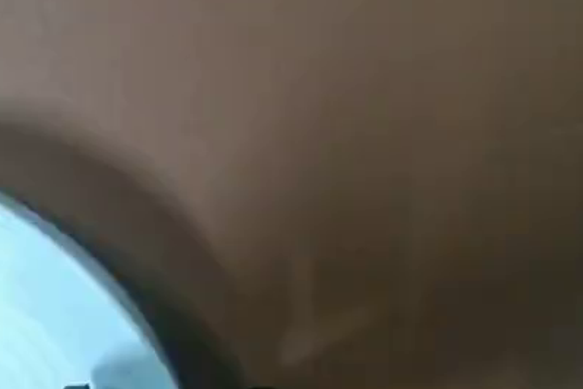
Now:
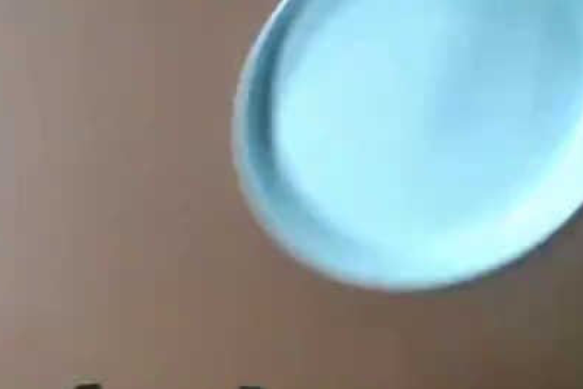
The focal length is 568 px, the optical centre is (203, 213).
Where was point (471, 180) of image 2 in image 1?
out of view
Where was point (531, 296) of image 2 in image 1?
out of view
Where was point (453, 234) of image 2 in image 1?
out of view
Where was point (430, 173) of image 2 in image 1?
out of view
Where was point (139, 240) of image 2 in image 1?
out of view
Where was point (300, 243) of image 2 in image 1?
out of view
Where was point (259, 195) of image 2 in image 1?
out of view
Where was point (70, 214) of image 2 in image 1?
out of view
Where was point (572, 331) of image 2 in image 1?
out of view
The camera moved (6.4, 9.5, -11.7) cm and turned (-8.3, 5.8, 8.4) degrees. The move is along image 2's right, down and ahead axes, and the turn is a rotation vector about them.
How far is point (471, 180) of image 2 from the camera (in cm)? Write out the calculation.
In image 1: out of view, so can't triangulate
Estimated depth: about 30.0 cm
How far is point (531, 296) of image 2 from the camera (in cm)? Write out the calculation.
In image 1: out of view, so can't triangulate
Estimated depth: about 33.6 cm
